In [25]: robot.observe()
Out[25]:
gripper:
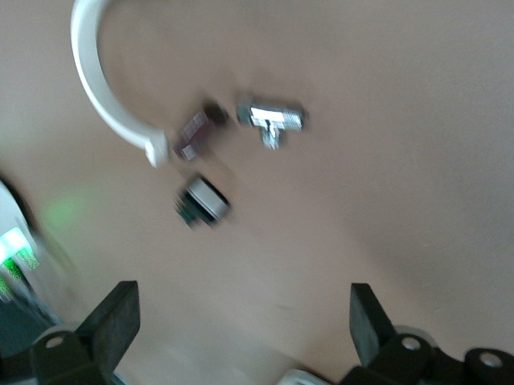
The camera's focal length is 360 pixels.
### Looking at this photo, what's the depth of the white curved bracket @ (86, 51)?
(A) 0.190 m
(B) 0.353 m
(B) 0.353 m

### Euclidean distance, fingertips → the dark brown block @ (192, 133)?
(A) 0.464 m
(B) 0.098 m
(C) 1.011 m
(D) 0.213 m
(D) 0.213 m

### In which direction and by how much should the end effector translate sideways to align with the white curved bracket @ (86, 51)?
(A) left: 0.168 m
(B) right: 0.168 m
(A) left: 0.168 m

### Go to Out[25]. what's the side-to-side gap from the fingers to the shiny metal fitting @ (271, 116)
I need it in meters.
right: 0.014 m

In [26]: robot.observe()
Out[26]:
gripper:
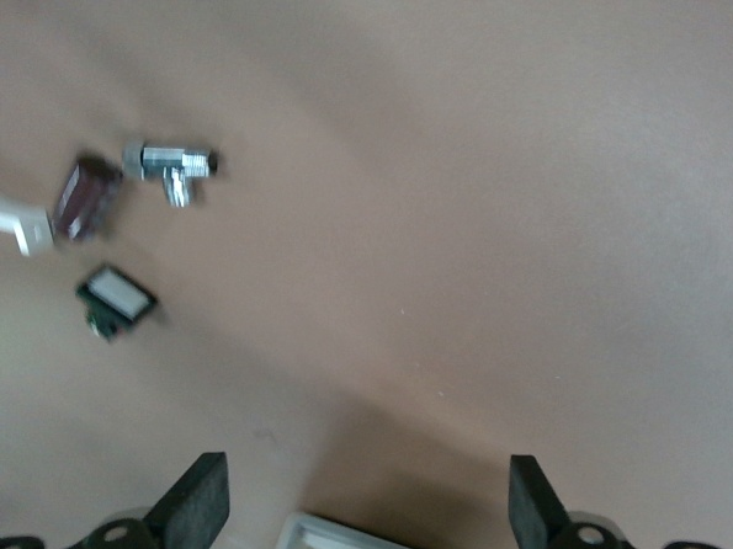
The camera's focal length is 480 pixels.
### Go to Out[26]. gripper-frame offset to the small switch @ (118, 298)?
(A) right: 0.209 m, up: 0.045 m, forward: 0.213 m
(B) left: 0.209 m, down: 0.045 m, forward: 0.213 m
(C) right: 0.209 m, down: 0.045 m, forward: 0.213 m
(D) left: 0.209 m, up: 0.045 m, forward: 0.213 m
(D) left: 0.209 m, up: 0.045 m, forward: 0.213 m

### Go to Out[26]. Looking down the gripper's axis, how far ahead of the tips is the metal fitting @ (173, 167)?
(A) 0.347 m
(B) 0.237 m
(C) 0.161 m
(C) 0.161 m

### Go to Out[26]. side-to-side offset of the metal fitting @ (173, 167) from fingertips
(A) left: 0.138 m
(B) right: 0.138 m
(A) left: 0.138 m

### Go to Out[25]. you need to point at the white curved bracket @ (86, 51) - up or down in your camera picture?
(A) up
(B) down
(A) up

